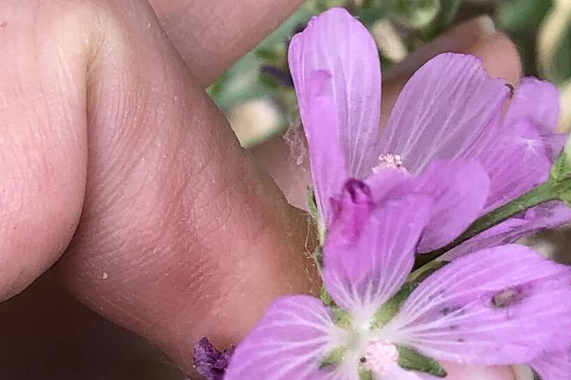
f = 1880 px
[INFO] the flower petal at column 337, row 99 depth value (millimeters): 163
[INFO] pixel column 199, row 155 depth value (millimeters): 178
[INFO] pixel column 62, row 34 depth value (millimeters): 168
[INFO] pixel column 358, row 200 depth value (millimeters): 150
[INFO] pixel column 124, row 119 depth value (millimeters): 173
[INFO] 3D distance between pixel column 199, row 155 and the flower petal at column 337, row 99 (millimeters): 20
